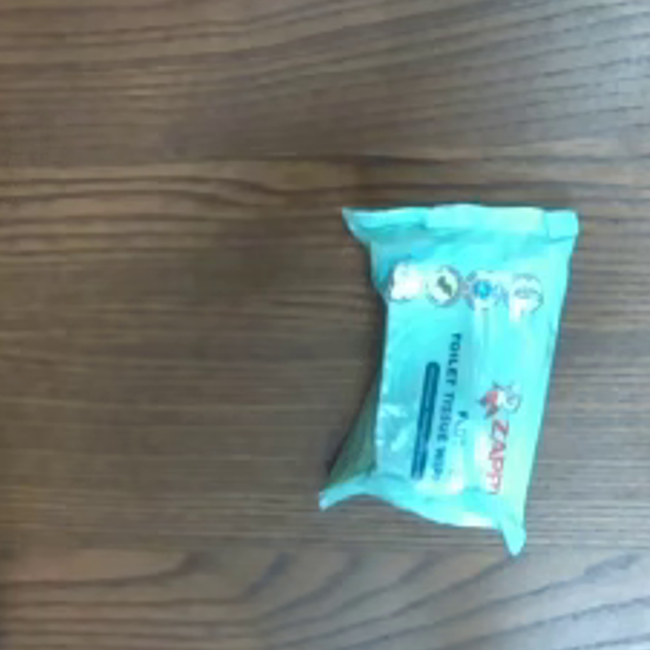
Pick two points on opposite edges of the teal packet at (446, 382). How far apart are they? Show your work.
True size ≈ 11.8 cm
Edge pixels: (434, 520), (463, 205)
Size in the image = sqrt((463 - 434)^2 + (520 - 205)^2) = 316 px
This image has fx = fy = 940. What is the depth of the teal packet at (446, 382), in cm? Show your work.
Distance = focal length * true size / size in the image = 940 * 11.8 / 316 = 35.1 cm
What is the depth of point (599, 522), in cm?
37.1
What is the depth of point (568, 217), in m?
0.34
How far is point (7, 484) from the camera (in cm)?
38.9
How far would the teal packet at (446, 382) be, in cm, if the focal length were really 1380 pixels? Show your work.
Distance = focal length * true size / size in the image = 1380 * 11.8 / 316 = 51.5 cm
